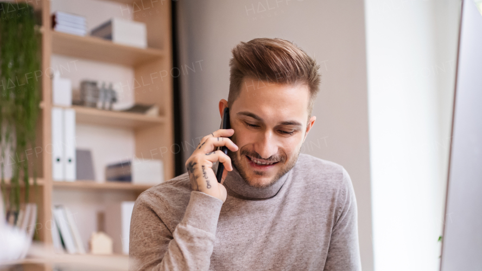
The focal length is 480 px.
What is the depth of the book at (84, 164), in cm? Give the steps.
Edge pixels: (85, 149), (85, 179)
True span ≈ 16.6 cm
Span in the image = 179 − 149 = 30 px
Depth = focal length × true span ÷ span in the image = 480 × 16.6 ÷ 30 = 265.6 cm
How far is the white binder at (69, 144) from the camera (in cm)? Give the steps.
Edge pixels: (69, 108), (69, 181)
True span ≈ 37.1 cm
Span in the image = 181 − 108 = 73 px
Depth = focal length × true span ÷ span in the image = 480 × 37.1 ÷ 73 = 243.9 cm
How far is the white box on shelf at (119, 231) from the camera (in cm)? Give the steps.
Edge pixels: (122, 201), (116, 253)
True span ≈ 28.6 cm
Span in the image = √((122 − 116)² + (253 − 201)²) = 52 px
Depth = focal length × true span ÷ span in the image = 480 × 28.6 ÷ 52 = 264.0 cm
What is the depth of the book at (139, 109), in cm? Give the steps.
Edge pixels: (123, 111), (158, 114)
True span ≈ 20.5 cm
Span in the image = √((158 − 123)² + (114 − 111)²) = 35 px
Depth = focal length × true span ÷ span in the image = 480 × 20.5 ÷ 35 = 281.1 cm
